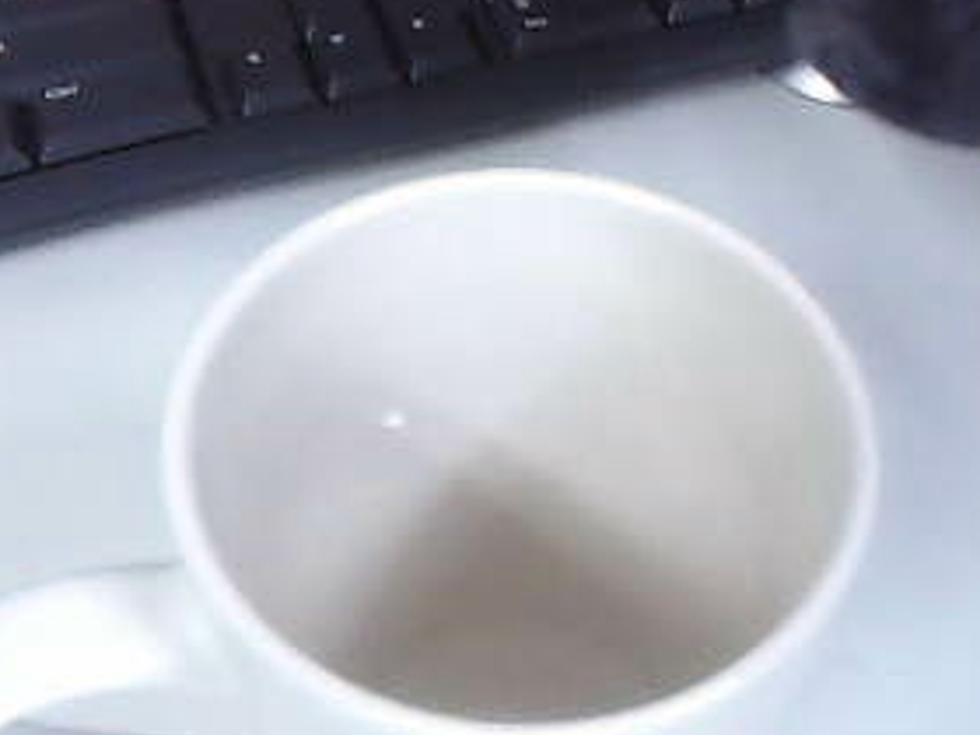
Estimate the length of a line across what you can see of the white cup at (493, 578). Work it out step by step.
True size: about 7.7 cm
Endpoints: (164, 430), (774, 704)
Size in pixels = sqrt((774 - 164)^2 + (704 - 430)^2) = 669 px
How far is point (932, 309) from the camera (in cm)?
36.1
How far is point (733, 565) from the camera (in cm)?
23.9
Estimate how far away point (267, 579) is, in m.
0.21
